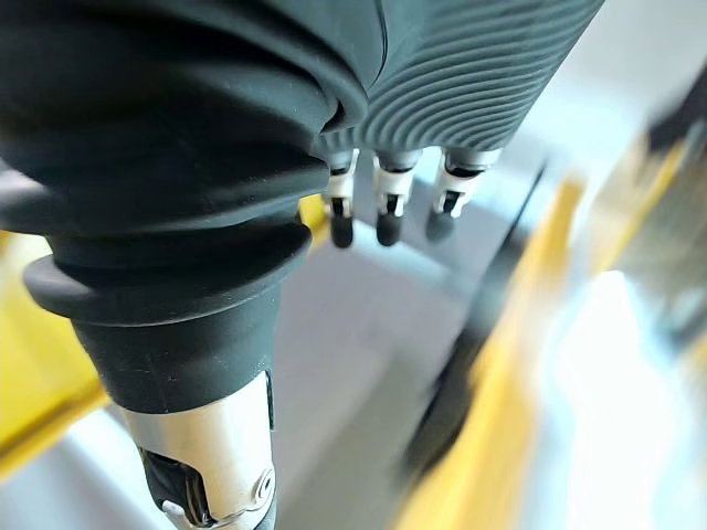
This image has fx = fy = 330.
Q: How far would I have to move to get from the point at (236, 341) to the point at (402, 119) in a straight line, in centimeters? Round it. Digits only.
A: 6
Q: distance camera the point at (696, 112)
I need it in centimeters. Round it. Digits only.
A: 86
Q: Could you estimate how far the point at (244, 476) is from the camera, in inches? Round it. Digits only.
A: 3
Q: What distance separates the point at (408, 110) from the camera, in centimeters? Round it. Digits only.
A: 8
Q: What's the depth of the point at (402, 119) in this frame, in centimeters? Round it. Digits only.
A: 8
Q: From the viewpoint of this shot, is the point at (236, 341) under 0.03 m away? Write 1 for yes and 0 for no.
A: 0
